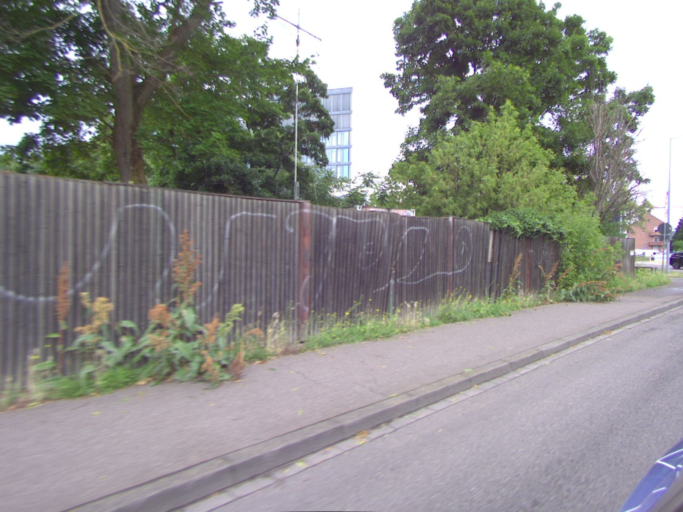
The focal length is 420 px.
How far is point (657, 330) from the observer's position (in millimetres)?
8170

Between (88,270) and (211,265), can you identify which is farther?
(211,265)

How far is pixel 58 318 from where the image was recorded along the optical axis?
4.13m

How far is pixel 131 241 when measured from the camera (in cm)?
462

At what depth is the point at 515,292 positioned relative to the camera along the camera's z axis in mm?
11262

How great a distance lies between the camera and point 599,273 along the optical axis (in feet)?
42.5

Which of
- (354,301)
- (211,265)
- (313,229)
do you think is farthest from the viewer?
(354,301)

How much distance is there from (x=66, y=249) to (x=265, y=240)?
93.2 inches

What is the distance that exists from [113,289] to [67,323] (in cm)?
58

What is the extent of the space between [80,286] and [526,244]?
10.7 m

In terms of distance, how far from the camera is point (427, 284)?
842cm

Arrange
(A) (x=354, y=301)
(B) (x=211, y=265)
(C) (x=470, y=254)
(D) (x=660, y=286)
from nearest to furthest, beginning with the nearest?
1. (B) (x=211, y=265)
2. (A) (x=354, y=301)
3. (C) (x=470, y=254)
4. (D) (x=660, y=286)

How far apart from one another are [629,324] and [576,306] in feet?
5.29

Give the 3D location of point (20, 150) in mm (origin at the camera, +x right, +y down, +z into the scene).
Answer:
(-9111, -2871, 11737)

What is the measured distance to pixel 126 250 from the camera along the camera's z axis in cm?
464

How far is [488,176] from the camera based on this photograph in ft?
46.8

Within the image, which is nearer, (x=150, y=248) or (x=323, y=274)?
(x=150, y=248)

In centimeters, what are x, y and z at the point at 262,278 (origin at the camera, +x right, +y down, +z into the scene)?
(-110, 31, 585)

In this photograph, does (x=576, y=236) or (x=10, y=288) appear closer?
(x=10, y=288)

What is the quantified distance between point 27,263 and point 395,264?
5.54 metres

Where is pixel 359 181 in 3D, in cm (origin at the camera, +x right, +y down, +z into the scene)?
(103, -423, 2507)

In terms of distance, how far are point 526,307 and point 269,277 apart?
6984 mm

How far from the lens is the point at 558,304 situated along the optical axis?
35.2ft
